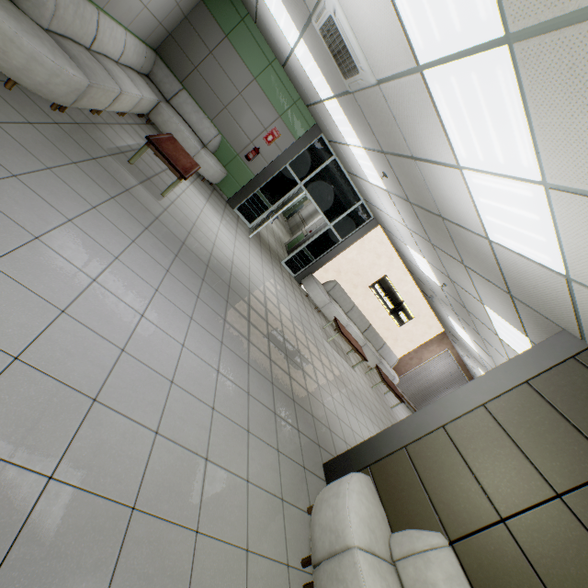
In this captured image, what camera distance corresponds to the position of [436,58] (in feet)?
7.44

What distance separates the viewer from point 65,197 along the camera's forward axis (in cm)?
292

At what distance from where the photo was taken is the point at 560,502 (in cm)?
243

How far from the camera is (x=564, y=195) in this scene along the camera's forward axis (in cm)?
203

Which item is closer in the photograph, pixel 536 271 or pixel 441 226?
pixel 536 271

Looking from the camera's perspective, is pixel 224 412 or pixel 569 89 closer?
pixel 569 89

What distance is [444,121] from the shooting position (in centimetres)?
272

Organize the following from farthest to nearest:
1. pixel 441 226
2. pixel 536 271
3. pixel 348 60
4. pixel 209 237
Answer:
1. pixel 209 237
2. pixel 441 226
3. pixel 348 60
4. pixel 536 271

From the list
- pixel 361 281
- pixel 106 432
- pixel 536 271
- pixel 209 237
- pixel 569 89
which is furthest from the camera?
pixel 361 281

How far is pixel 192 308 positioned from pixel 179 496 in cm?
206

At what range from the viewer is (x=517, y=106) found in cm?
190

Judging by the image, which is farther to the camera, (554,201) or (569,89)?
(554,201)

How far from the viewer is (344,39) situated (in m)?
3.27

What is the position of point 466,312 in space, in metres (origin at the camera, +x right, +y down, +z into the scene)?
(3.97, 0.43, 6.77)

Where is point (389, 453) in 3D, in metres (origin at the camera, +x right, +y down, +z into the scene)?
(1.13, 1.90, 3.50)

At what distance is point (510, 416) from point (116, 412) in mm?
3623

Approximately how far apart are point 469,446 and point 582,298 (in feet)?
5.82

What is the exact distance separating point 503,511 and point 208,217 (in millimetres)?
6348

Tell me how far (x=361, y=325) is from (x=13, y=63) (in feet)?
34.3

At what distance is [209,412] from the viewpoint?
9.07 feet

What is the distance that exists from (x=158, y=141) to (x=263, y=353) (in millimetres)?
3825

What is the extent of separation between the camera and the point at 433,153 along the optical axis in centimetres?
330

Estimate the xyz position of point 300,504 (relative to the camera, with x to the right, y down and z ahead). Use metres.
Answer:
(0.07, 2.19, 3.05)
